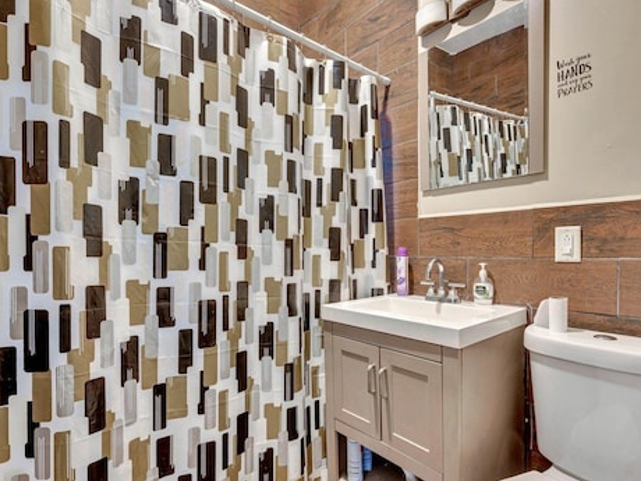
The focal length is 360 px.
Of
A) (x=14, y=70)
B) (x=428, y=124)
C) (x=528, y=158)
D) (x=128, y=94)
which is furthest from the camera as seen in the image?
(x=428, y=124)

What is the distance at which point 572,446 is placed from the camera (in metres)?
1.01

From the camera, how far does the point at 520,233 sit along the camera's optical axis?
4.30ft

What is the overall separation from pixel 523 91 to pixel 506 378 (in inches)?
39.9

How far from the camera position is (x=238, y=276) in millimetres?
1322

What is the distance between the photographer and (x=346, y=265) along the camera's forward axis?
1.64 metres

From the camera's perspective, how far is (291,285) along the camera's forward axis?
1.47 metres

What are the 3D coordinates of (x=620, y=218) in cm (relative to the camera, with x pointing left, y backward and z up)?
(-91, -108, 7)

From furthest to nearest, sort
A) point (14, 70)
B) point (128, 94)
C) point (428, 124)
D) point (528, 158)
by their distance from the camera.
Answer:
point (428, 124) > point (528, 158) > point (128, 94) > point (14, 70)

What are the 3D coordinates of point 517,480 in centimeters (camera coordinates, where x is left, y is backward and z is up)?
(-56, -104, -68)

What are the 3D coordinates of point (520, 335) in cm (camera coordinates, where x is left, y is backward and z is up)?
(-72, -129, -34)

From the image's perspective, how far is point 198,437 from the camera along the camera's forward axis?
4.07ft

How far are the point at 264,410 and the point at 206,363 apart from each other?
0.33 m

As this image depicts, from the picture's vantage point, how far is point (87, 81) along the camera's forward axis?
99 cm

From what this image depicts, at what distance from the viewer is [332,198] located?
1597 millimetres

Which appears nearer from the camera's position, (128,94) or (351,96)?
(128,94)

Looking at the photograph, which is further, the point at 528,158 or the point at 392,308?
the point at 392,308

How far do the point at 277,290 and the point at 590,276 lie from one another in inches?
42.1

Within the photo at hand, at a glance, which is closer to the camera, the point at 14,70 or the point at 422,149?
the point at 14,70

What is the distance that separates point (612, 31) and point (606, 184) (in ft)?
1.55

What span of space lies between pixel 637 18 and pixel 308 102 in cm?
111

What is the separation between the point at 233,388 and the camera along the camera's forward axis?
1.32 metres

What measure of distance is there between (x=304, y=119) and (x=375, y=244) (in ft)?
2.16
